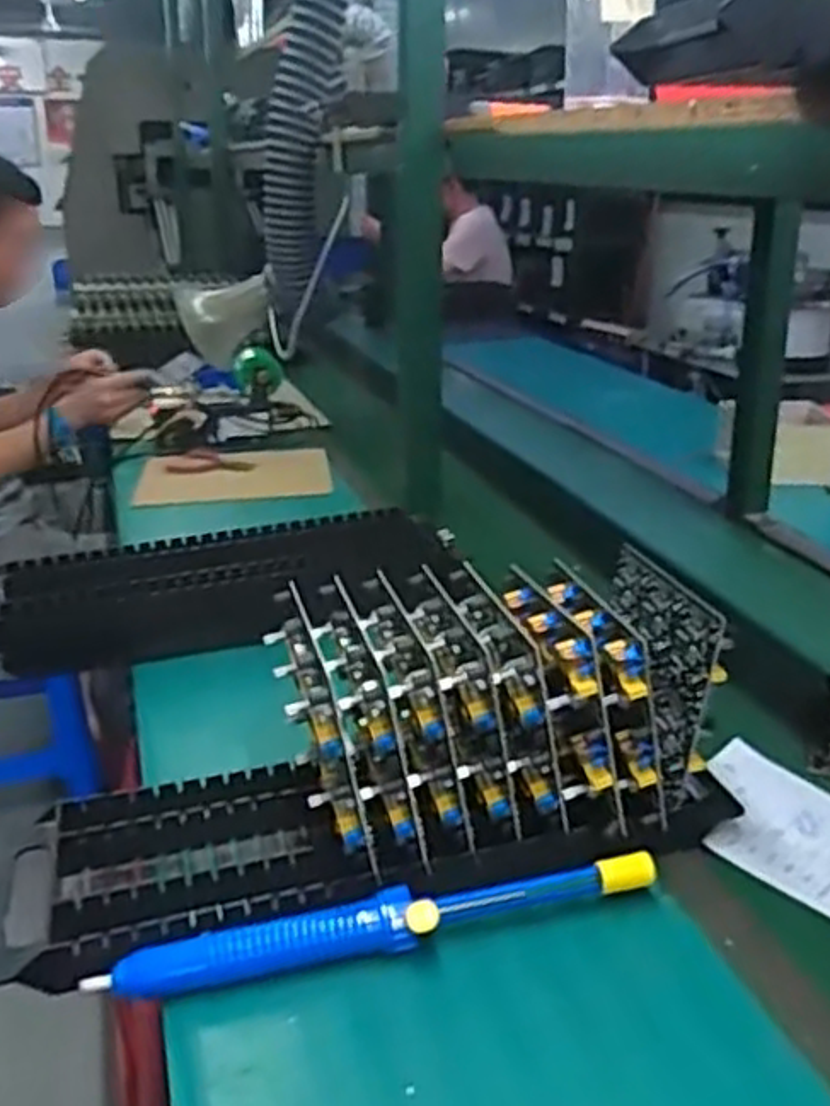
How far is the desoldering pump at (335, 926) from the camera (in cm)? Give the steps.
Edges: (82, 990), (651, 855)
Physical size ~ 33.4 cm
Size in the image = sqrt((651 - 82)**2 + (990 - 855)**2) = 585 px
Focal length ~ 1020 px
Distance from the camera = focal length * physical size / size in the image = 1020 * 33.4 / 585 = 58.2 cm
